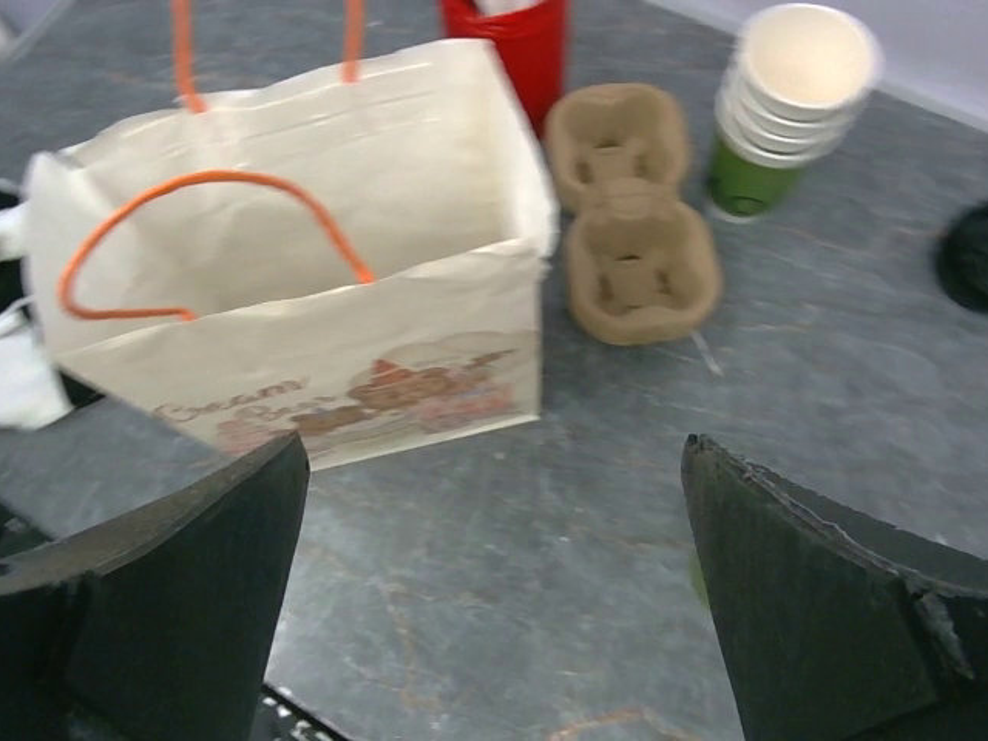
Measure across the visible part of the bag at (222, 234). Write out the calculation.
Actual size ≈ 23.5 cm
Endpoints: (22, 234), (554, 234)
Size in the image = 554 − 22 = 532 px
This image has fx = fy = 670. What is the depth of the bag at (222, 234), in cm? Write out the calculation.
Depth = focal length × actual size ÷ size in the image = 670 × 23.5 ÷ 532 = 29.6 cm
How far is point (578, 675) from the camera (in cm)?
46.6
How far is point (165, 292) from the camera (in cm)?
37.2
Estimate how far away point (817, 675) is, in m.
0.09
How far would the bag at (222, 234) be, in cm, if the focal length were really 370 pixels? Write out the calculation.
Depth = focal length × actual size ÷ size in the image = 370 × 23.5 ÷ 532 = 16.3 cm
